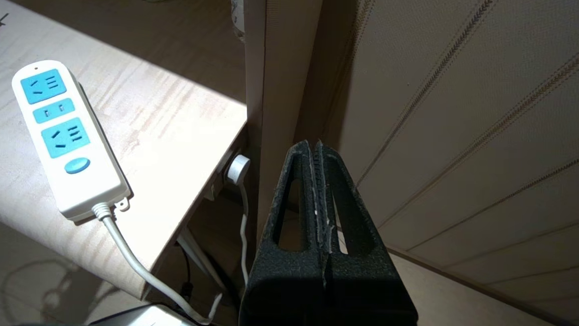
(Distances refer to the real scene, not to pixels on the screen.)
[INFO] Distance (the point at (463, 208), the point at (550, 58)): 43.0 cm
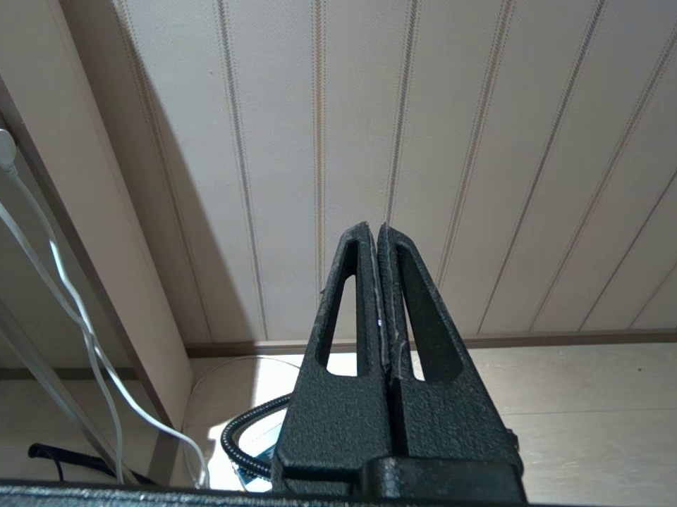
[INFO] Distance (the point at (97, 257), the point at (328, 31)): 45.8 cm
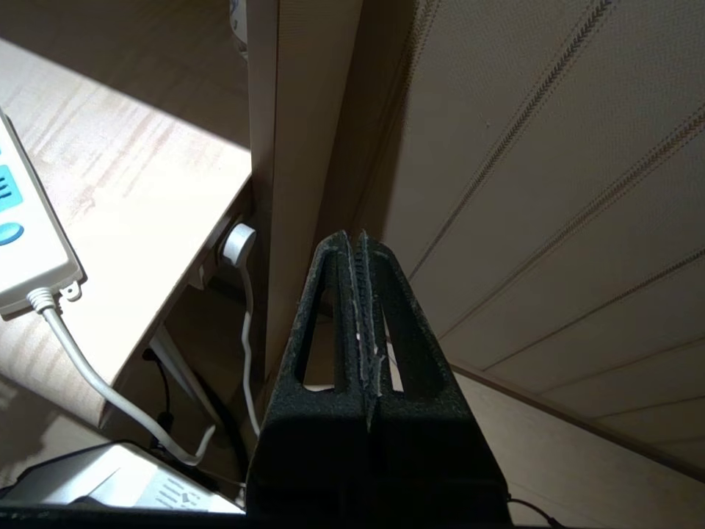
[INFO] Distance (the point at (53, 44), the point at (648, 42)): 50.0 cm
